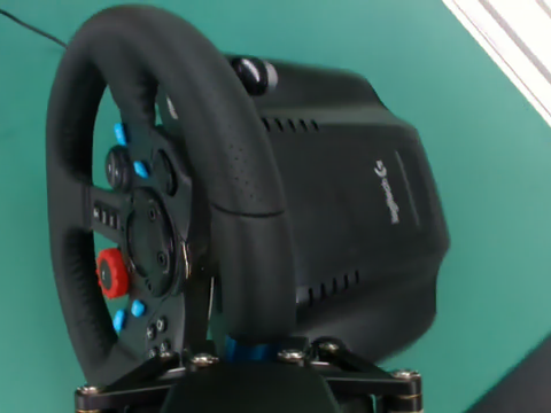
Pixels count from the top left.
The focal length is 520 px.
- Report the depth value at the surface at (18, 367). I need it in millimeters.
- 476 millimeters
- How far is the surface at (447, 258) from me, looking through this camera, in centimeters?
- 47.0 centimeters
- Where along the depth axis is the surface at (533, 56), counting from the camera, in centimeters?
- 49.0 centimeters
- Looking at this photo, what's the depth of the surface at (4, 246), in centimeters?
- 49.0 centimeters
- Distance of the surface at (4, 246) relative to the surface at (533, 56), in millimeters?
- 528 millimeters
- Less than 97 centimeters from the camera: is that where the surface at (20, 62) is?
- yes
